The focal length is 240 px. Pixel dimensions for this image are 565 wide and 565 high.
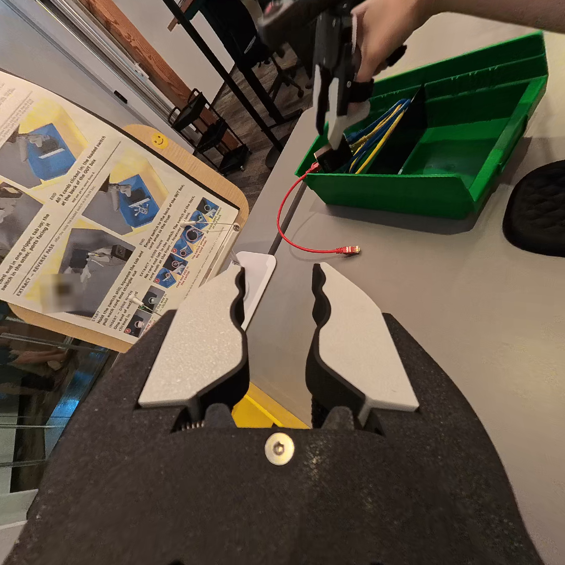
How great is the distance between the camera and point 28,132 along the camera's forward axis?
32.7 cm

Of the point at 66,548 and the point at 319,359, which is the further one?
the point at 319,359

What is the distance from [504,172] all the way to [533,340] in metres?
0.24

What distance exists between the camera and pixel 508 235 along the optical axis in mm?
297

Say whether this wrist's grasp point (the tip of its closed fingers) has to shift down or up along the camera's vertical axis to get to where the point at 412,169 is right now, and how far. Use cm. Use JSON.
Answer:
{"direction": "up", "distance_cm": 19.4}

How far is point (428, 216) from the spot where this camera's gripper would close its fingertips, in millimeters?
339

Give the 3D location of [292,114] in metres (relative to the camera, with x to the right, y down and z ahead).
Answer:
(0.097, -1.655, 2.333)

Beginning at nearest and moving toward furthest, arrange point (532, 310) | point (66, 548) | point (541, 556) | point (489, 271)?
point (66, 548) < point (541, 556) < point (532, 310) < point (489, 271)

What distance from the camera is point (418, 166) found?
421 millimetres

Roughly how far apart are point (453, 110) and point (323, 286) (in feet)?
1.60

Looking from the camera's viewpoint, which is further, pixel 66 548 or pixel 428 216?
pixel 428 216

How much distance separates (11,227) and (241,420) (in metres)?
0.44

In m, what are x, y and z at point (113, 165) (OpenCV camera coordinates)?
(-0.255, -0.177, 0.358)

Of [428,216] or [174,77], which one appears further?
[174,77]

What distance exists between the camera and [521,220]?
285mm

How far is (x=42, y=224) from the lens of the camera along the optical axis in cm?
32.5

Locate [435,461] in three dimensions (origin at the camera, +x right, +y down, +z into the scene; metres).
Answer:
(0.033, 0.039, 0.051)

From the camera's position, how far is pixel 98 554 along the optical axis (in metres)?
0.04

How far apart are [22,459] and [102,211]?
440.6cm

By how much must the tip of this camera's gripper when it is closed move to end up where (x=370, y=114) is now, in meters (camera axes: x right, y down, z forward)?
(0.182, -0.336, 0.343)

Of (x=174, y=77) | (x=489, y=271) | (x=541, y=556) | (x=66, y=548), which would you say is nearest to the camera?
(x=66, y=548)

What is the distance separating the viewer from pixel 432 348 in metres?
0.30

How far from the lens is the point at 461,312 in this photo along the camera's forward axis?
297 millimetres

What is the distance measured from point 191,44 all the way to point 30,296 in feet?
19.06

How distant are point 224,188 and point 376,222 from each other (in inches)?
11.18

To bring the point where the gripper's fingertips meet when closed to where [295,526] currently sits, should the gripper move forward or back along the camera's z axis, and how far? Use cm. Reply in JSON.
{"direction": "back", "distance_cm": 10.4}

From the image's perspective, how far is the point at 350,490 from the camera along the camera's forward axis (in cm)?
4.4
